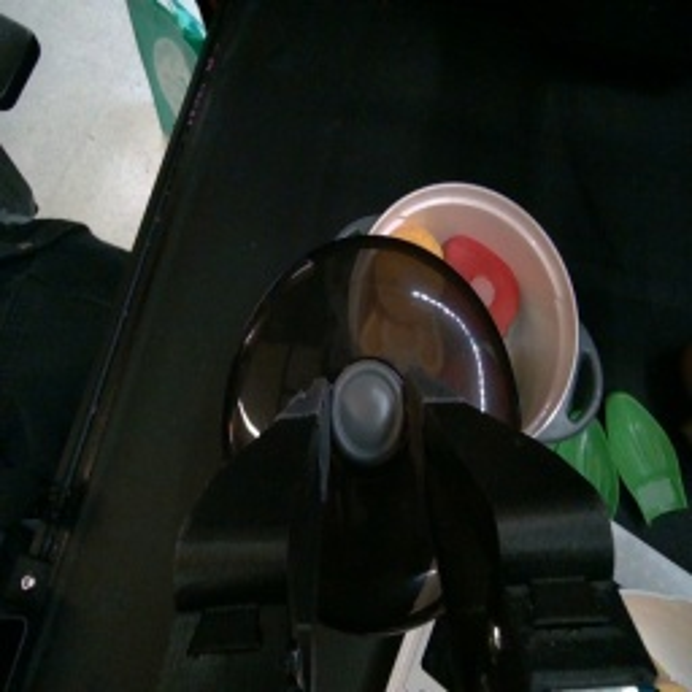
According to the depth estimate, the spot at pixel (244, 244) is 291mm from the camera.
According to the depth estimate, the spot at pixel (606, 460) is 233mm from the camera.
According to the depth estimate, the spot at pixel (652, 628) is 207mm from the camera.
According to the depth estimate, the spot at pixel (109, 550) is 227mm from the camera.
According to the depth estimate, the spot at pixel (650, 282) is 275mm from the camera.
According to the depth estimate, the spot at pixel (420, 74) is 342mm from the camera.
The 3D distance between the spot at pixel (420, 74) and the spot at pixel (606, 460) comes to 254mm.
